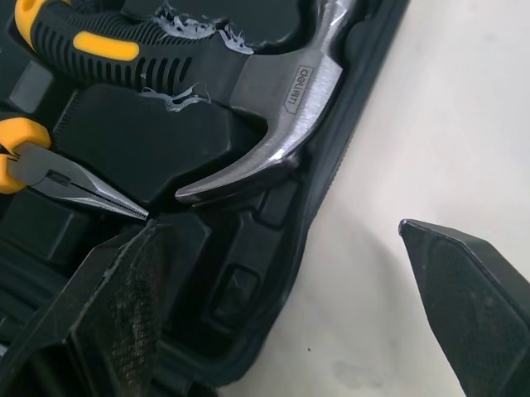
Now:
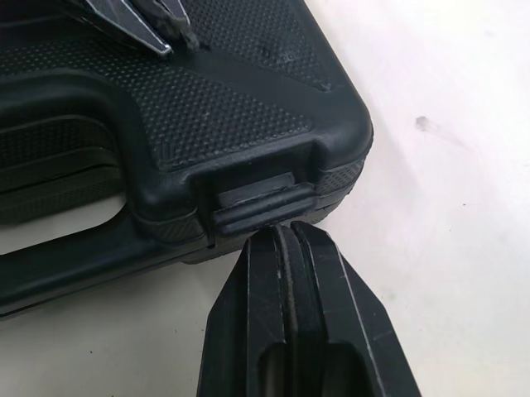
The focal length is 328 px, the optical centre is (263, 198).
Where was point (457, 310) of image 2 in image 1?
out of view
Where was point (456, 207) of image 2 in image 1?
out of view
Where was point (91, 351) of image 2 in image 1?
out of view
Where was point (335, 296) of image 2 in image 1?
on the gripper
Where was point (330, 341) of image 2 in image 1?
on the gripper
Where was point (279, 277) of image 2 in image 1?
on the gripper
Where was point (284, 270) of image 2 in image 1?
on the gripper
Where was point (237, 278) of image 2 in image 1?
on the gripper
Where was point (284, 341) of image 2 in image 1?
on the gripper
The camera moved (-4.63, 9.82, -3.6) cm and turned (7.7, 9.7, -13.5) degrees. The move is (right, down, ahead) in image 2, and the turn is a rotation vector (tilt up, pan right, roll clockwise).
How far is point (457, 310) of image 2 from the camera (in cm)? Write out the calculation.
In image 1: out of view, so can't triangulate
Depth by eye ≈ 12.0 cm
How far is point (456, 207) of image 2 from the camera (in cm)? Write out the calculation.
In image 1: out of view, so can't triangulate
Depth by eye ≈ 13.6 cm
